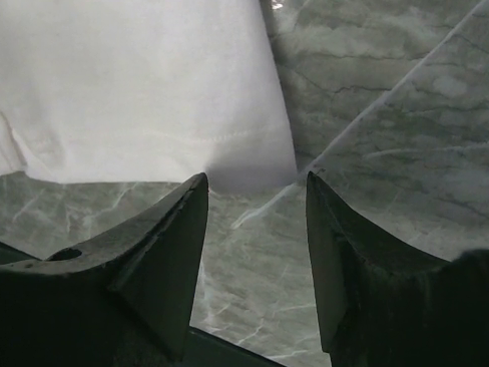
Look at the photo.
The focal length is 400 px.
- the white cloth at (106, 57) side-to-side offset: left: 5.8cm
